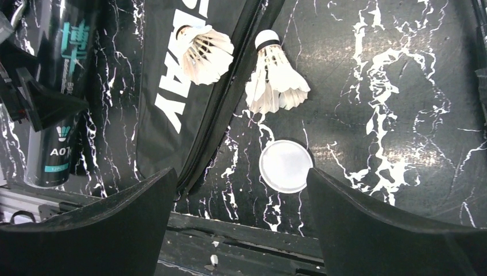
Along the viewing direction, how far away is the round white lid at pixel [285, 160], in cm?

About 30.3 cm.

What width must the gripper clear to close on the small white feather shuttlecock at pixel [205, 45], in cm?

About 6.0 cm.

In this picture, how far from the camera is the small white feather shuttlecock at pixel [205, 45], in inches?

About 11.1 in.

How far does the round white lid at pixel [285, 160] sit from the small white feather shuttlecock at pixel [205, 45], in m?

About 0.164 m.

